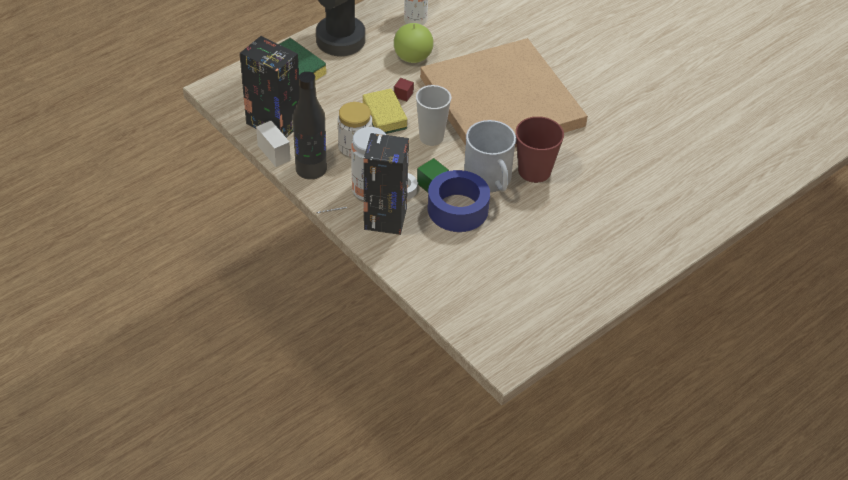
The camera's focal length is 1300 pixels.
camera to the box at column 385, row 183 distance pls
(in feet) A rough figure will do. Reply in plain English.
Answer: 8 feet or so.
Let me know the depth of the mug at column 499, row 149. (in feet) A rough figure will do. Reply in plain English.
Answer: The mug at column 499, row 149 sits about 8 feet away.
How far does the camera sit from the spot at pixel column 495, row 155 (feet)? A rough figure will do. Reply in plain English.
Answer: Approximately 8 feet.
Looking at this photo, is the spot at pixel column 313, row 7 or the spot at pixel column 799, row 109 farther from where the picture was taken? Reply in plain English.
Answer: The spot at pixel column 313, row 7 lies farther out.
